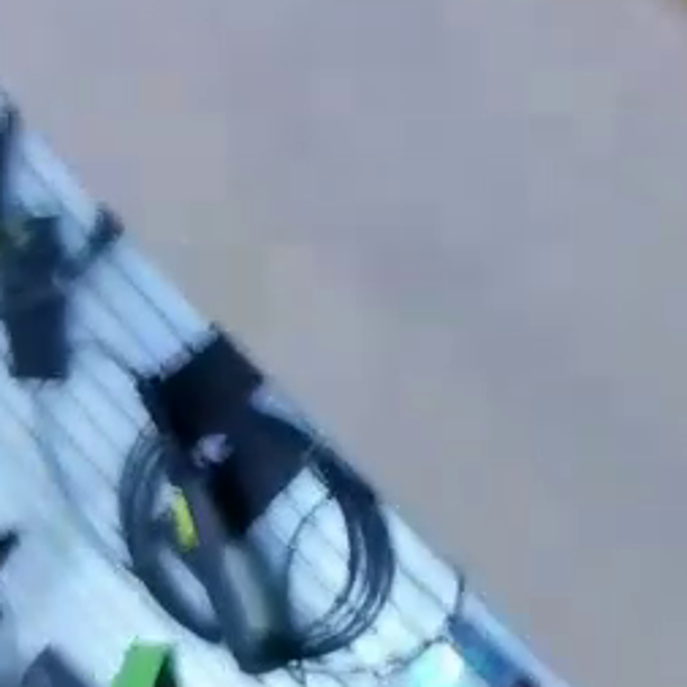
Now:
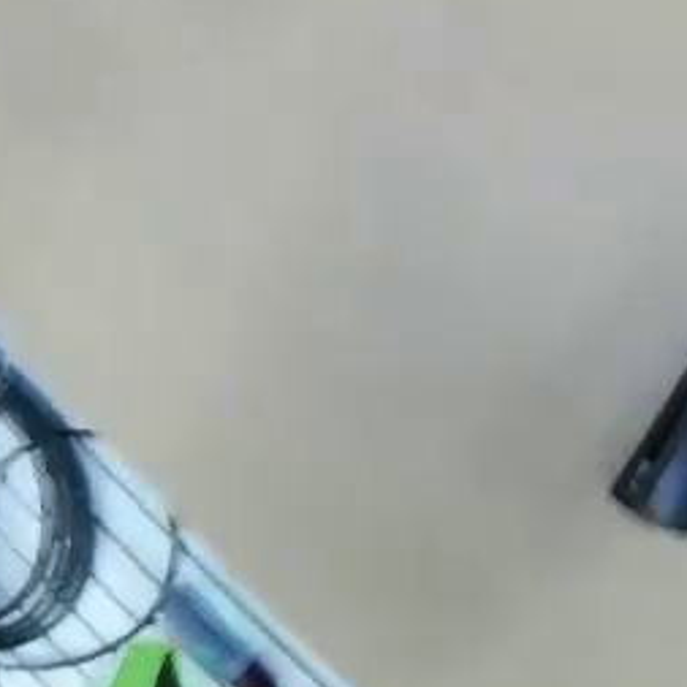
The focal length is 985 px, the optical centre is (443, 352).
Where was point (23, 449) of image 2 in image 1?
[331, 503]
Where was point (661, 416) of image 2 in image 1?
out of view
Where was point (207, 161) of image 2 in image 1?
[513, 322]
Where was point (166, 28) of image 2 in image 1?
[473, 208]
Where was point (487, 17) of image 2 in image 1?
out of view
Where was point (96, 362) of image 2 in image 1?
[421, 475]
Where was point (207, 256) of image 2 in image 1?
[514, 398]
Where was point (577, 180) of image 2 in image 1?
out of view
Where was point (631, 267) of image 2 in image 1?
out of view
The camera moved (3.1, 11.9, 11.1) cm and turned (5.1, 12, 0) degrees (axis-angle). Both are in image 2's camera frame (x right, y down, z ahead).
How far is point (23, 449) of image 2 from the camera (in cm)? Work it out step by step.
Same point in image 1: (331, 503)
Lens distortion: too large to triangulate
Estimated depth ≈ 59.3 cm
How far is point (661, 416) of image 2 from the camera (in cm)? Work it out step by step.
Same point in image 1: out of view, so can't triangulate
Estimated depth ≈ 42.9 cm
